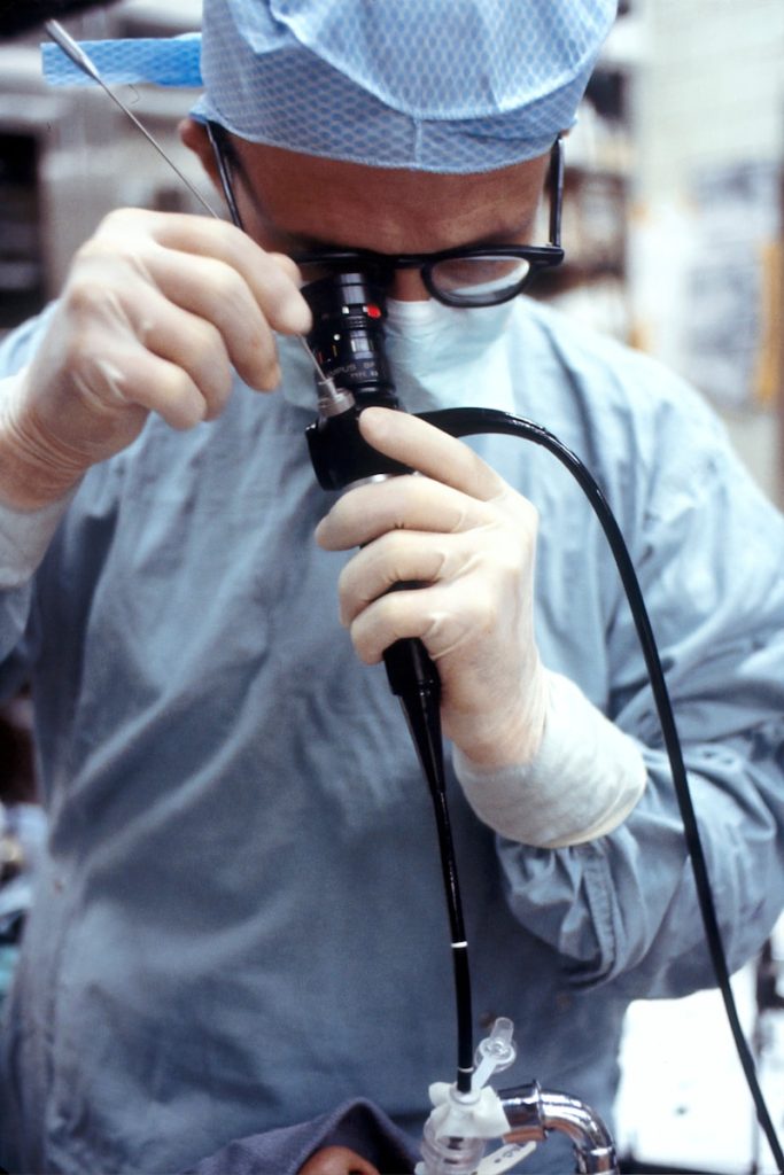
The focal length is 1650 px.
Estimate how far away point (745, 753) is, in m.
0.75
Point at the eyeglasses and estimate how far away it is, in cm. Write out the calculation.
Location: (433, 266)
Endpoints: (232, 214), (559, 263)
Apparent span = √((559 - 232)² + (263 - 214)²) = 331 px
Actual span ≈ 13.6 cm
Depth = focal length · actual span / apparent span = 1650 · 13.6 / 331 = 67.8 cm
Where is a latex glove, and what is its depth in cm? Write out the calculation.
Location: (453, 577)
Endpoints: (380, 407), (518, 761)
Apparent span = √((518 - 380)² + (761 - 407)²) = 380 px
Actual span ≈ 14.8 cm
Depth = focal length · actual span / apparent span = 1650 · 14.8 / 380 = 64.3 cm
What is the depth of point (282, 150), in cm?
64.4
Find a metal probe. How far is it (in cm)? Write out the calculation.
Location: (178, 172)
Endpoints: (54, 20), (336, 394)
Apparent span = √((336 - 54)² + (394 - 20)²) = 468 px
Actual span ≈ 18.0 cm
Depth = focal length · actual span / apparent span = 1650 · 18.0 / 468 = 63.5 cm
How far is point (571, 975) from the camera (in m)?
0.74
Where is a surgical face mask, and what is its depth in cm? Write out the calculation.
Location: (428, 357)
Endpoints: (282, 370), (503, 350)
Apparent span = √((503 - 282)² + (370 - 350)²) = 222 px
Actual span ≈ 9.5 cm
Depth = focal length · actual span / apparent span = 1650 · 9.5 / 222 = 70.6 cm
